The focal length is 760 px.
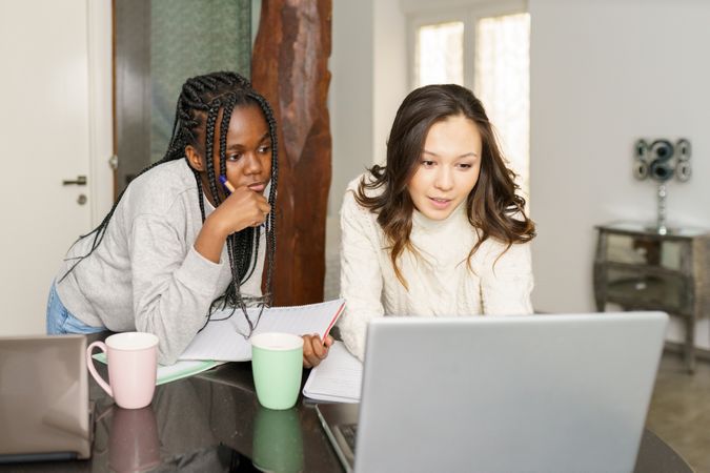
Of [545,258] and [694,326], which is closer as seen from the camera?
[694,326]

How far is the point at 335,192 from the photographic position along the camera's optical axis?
565 centimetres

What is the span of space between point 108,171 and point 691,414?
2.67 m

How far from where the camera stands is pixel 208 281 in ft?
3.91

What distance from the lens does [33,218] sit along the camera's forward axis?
3.13 metres

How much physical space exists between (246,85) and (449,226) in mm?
463

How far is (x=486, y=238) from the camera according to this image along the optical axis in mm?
1397

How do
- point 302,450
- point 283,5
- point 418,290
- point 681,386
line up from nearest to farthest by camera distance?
1. point 302,450
2. point 418,290
3. point 283,5
4. point 681,386

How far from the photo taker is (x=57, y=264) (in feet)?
10.5

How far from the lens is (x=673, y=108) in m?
3.96

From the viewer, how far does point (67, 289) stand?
4.75 ft

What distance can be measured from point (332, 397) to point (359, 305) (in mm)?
319

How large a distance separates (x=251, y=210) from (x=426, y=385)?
0.58 m

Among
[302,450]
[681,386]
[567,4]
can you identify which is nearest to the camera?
[302,450]

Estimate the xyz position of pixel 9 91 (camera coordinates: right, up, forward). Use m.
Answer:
(-1.39, 0.58, 3.03)

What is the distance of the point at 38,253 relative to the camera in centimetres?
315

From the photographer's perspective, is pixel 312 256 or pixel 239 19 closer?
pixel 312 256

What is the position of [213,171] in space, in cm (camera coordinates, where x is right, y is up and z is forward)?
(-24, 11, 129)

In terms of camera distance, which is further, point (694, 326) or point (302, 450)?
point (694, 326)

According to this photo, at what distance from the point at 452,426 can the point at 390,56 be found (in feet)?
16.1

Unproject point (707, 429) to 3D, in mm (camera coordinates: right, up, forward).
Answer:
(1358, -744, 2912)

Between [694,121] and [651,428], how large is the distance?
177cm

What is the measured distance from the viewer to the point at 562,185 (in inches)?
178
